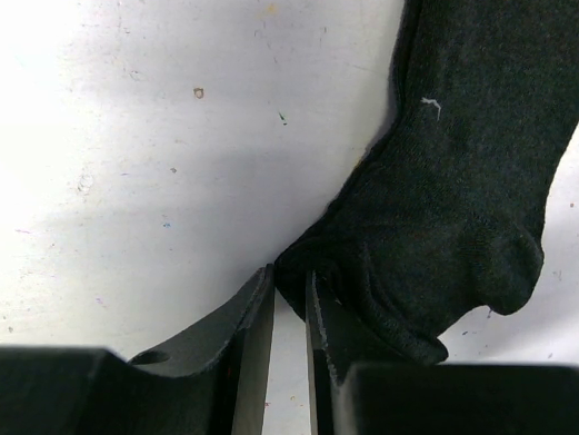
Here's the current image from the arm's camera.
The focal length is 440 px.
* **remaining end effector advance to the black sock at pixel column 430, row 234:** 0.7in.
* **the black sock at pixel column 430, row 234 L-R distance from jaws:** Right by 2.0in.
